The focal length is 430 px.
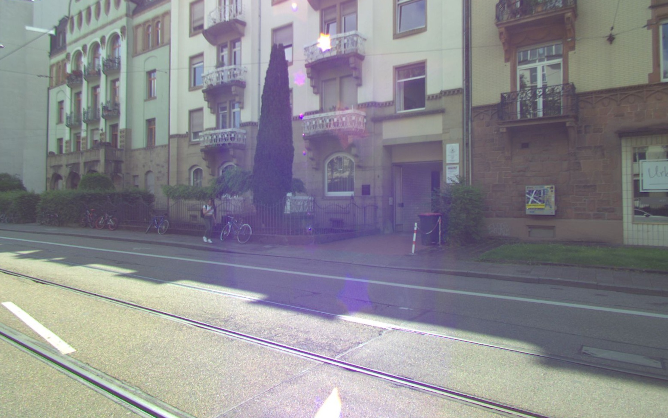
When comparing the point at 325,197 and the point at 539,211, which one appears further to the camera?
the point at 325,197

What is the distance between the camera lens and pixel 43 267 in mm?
9569

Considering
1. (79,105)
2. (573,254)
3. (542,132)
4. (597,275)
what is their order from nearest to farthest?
(597,275), (573,254), (542,132), (79,105)

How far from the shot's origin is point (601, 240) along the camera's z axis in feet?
49.1

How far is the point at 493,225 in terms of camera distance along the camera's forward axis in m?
16.8

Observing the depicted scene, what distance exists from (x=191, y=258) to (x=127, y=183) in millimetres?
22270

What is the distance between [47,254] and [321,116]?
1200 centimetres

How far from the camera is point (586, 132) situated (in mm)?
15169

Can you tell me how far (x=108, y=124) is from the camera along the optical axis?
32.1m

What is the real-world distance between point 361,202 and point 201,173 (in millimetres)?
13122

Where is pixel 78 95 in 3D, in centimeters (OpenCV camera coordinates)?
(-2245, -964, 3566)

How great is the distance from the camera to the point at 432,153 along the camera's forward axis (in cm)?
1883

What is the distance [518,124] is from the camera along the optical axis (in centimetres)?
1552

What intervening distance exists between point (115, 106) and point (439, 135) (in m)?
25.1

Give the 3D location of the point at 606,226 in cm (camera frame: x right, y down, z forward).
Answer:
(895, 53, 1489)

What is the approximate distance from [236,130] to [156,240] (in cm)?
859

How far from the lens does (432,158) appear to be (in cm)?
1887

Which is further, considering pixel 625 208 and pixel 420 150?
pixel 420 150

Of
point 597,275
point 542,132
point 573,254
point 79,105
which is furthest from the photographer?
point 79,105

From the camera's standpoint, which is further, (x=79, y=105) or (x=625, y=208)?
(x=79, y=105)

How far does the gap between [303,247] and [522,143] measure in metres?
8.94

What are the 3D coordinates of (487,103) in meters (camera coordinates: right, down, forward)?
(5.92, -3.97, 16.94)

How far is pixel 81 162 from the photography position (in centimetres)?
3130
